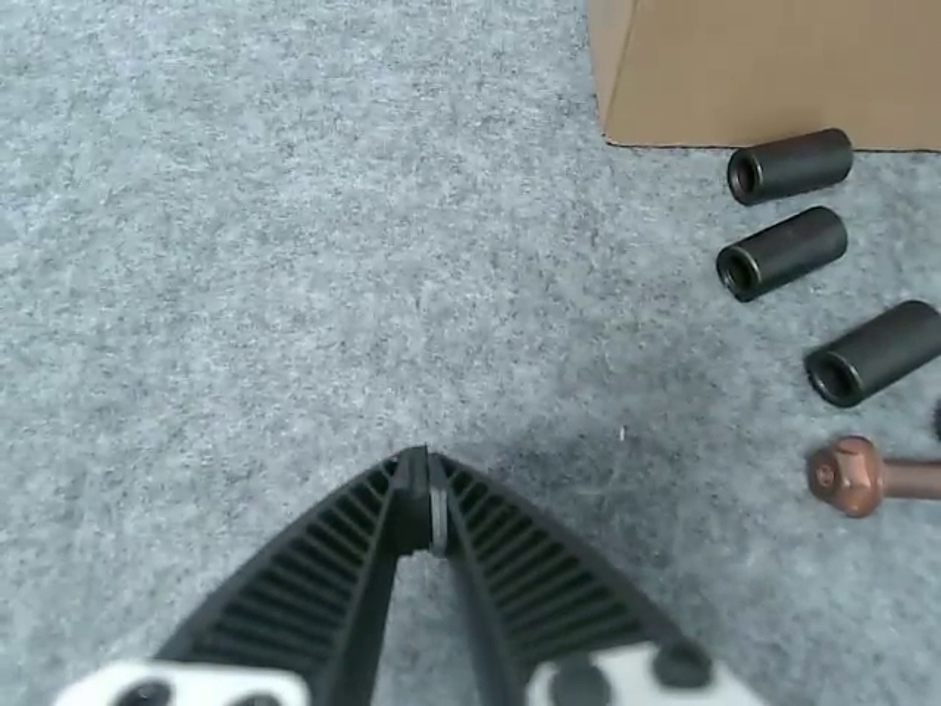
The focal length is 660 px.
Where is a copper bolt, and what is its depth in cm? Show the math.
Location: (847, 474)
Opposite edges: (874, 446), (874, 511)
Apparent span = 511 - 446 = 65 px
Physical span: about 1.6 cm
Distance = focal length * physical span / apparent span = 660 * 1.6 / 65 = 16.2 cm
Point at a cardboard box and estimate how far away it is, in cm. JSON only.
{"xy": [691, 72], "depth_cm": 20.5}
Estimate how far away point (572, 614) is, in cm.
8.5
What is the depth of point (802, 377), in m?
0.193
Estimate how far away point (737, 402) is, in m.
0.189
